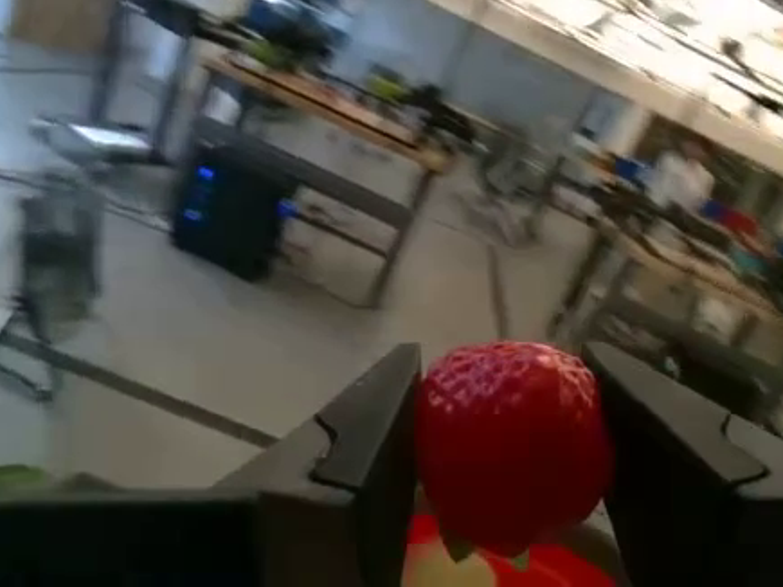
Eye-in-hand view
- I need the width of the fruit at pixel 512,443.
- ~29mm
